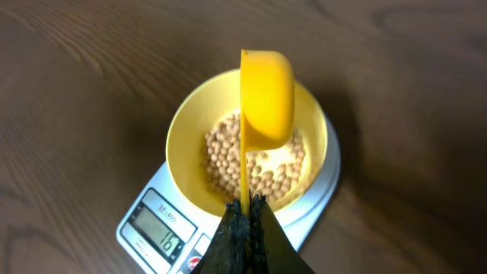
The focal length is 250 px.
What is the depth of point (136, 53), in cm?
36.5
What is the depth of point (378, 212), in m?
0.215
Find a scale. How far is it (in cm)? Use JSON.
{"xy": [166, 229], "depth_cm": 23.0}
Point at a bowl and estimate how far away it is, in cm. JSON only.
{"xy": [211, 102], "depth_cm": 21.5}
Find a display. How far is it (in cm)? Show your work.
Pixel: (149, 224)
Edges: (150, 238), (164, 224)
Size in pixels = √((164 − 150)² + (238 − 224)²) = 20 px
Physical size ≈ 1.9 cm
Depth = focal length × physical size ÷ size in pixels = 250 × 1.9 ÷ 20 = 23.8 cm
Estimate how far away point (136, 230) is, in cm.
23.8
